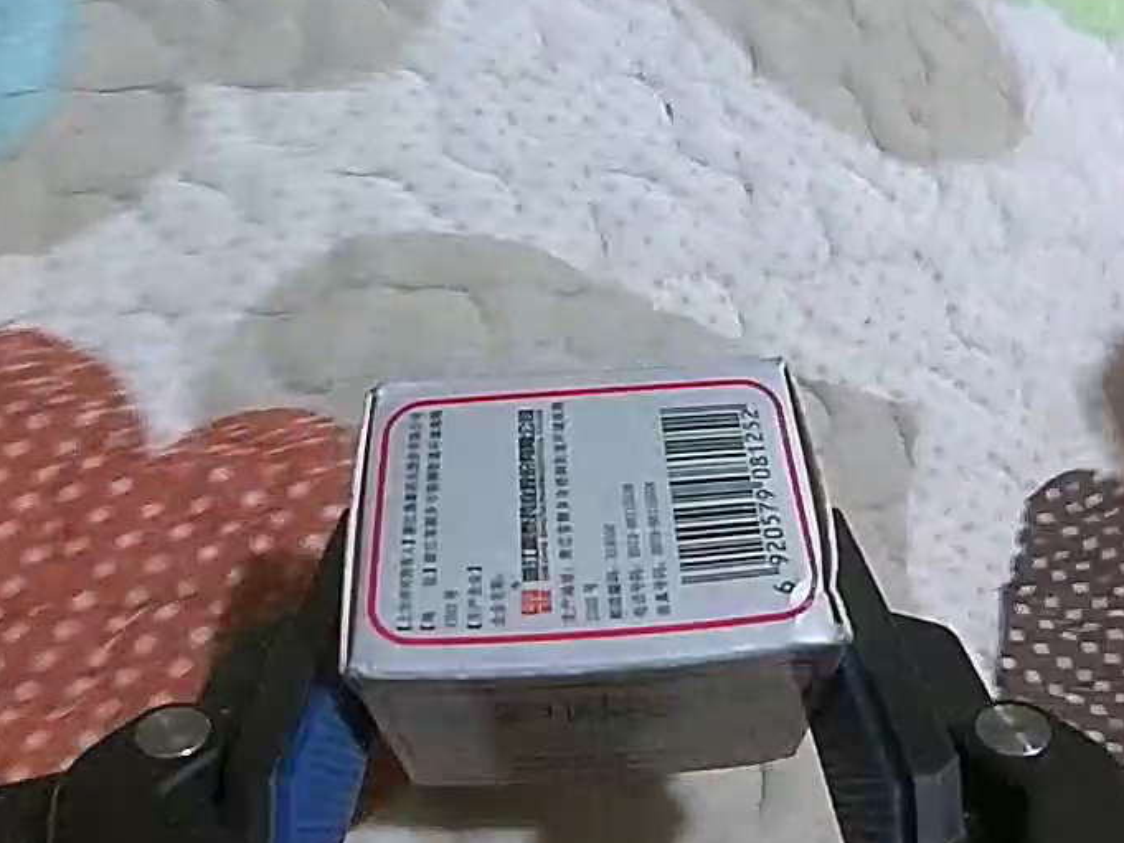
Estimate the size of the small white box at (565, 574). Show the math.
Physical size ~ 4.6 cm
Endpoints: (347, 589), (831, 557)
Size in the image = sqrt((831 - 347)**2 + (589 - 557)**2) = 485 px
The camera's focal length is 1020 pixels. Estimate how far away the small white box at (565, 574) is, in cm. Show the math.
Distance from the camera = focal length * physical size / size in the image = 1020 * 4.6 / 485 = 9.7 cm
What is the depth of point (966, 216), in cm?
20.5
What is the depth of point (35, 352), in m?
0.14
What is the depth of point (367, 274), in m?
0.16
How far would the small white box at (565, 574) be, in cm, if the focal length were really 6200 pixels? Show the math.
Distance from the camera = focal length * physical size / size in the image = 6200 * 4.6 / 485 = 58.8 cm
